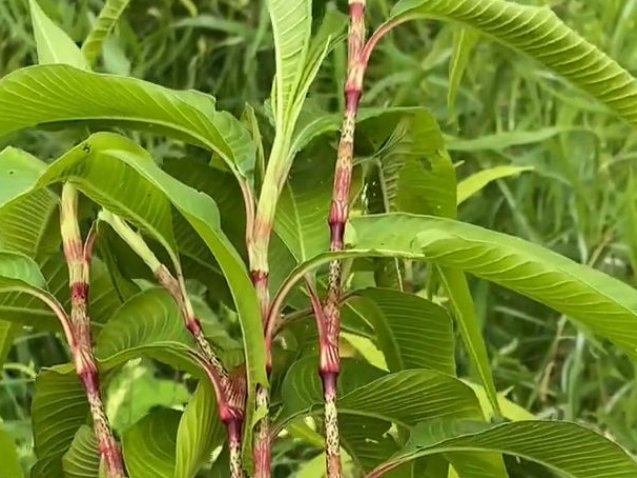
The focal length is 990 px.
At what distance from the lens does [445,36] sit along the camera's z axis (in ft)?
2.97

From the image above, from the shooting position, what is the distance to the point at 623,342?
0.32m

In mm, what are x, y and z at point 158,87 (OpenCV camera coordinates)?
(-53, -50, 327)

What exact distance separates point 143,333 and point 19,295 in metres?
0.05

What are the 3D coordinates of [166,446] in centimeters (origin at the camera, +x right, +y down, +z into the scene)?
(-6, 8, 39)

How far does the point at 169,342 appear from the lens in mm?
357

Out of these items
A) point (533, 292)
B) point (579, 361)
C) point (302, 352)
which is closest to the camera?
point (533, 292)

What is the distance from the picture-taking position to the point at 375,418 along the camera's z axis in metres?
0.39

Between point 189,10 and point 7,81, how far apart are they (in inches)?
29.8

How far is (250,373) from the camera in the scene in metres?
0.32

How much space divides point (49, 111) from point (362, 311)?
151 mm

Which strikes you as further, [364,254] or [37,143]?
[37,143]

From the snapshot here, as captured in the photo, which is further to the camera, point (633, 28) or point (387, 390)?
point (633, 28)

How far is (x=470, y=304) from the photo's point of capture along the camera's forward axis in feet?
1.31

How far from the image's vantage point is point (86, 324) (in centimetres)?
37

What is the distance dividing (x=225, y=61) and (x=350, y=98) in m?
0.69

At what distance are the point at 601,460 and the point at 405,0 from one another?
0.18 meters

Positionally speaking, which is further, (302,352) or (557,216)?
(557,216)

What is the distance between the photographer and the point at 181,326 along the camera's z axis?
1.22 ft

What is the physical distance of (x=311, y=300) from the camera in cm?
37

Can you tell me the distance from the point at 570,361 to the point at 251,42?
1.40 ft

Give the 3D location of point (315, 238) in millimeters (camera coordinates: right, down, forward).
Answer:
(-1, 0, 373)

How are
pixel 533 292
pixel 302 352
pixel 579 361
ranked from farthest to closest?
pixel 579 361 → pixel 302 352 → pixel 533 292
